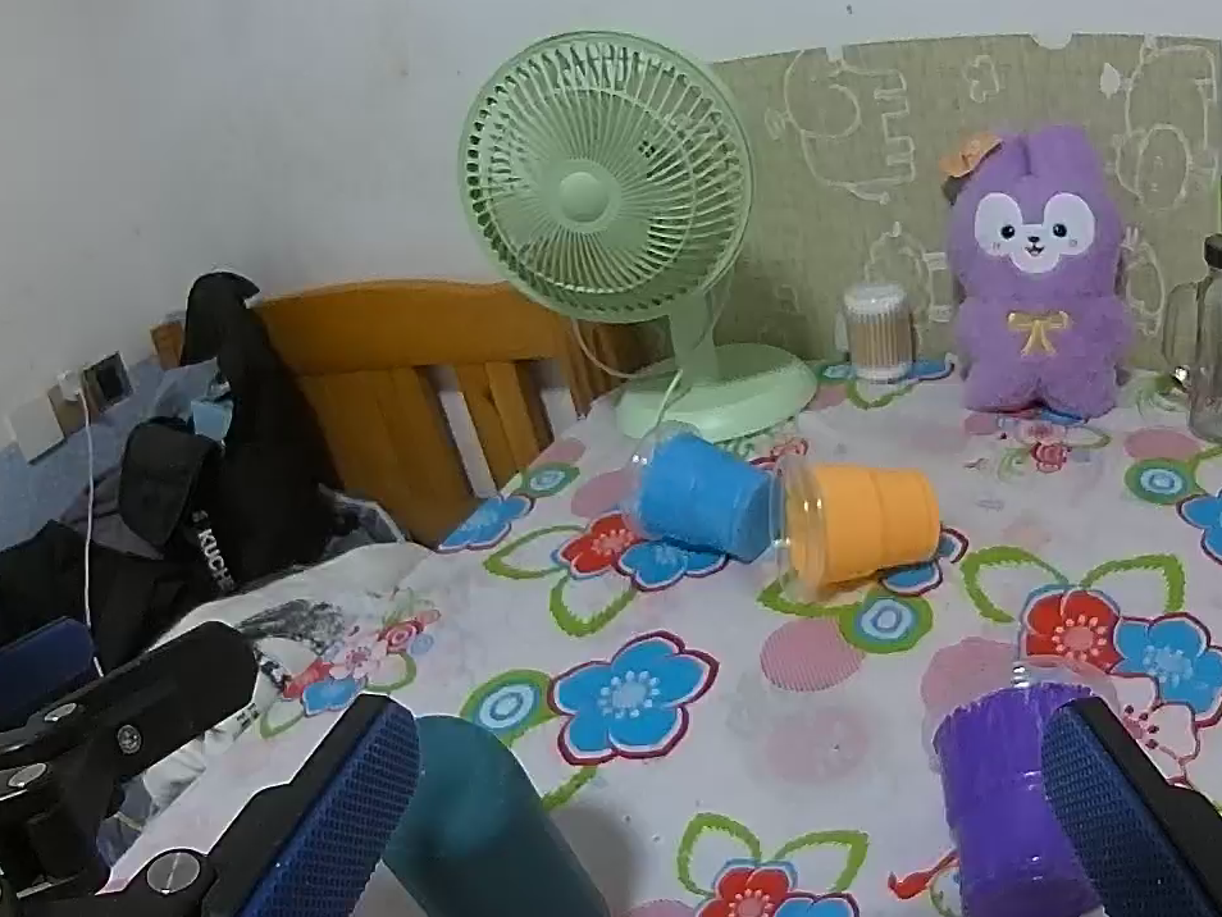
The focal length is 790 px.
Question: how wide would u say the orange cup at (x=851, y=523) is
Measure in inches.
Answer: 2 inches

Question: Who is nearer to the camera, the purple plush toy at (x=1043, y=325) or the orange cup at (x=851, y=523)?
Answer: The orange cup

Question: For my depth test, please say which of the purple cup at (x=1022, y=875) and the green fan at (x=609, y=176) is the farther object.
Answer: The green fan

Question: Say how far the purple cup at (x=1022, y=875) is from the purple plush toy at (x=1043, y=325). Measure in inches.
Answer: 17 inches

